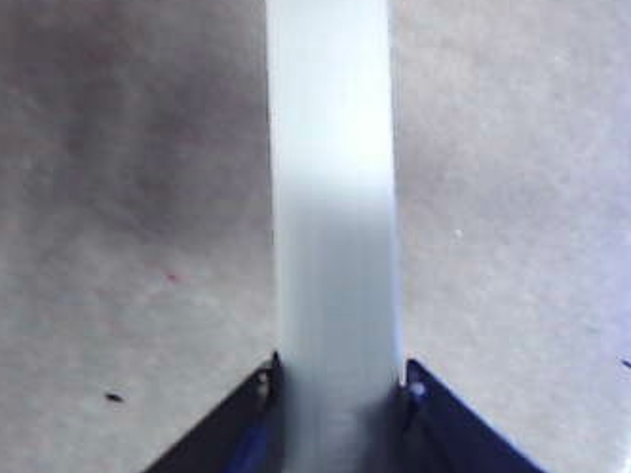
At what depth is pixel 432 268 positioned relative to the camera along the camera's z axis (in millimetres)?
253

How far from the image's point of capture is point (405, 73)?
251 millimetres

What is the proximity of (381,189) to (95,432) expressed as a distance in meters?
0.19

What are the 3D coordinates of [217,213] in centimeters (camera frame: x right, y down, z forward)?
(-3.0, -0.7, 26.3)

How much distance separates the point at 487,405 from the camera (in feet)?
0.83

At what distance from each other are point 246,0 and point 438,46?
0.06 m

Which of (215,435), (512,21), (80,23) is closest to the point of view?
(215,435)

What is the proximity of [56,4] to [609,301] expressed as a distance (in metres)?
0.19

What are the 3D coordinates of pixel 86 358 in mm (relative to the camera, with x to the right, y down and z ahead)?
(-72, 38, 274)

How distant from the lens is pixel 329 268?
11.6cm

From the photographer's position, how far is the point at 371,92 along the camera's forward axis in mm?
114

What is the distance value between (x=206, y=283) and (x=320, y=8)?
161mm

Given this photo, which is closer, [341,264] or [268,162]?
[341,264]

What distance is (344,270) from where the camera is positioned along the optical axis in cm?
11.6

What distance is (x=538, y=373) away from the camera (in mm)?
249

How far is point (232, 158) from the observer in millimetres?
261

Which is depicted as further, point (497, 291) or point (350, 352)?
point (497, 291)

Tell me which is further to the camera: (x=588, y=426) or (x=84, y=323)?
(x=84, y=323)

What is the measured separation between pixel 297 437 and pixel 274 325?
143 mm

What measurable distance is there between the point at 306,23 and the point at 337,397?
5.1cm

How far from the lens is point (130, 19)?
26.5 cm

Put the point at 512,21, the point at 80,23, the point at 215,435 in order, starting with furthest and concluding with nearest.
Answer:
the point at 80,23 > the point at 512,21 > the point at 215,435

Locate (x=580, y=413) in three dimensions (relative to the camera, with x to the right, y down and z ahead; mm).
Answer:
(76, 51, 247)
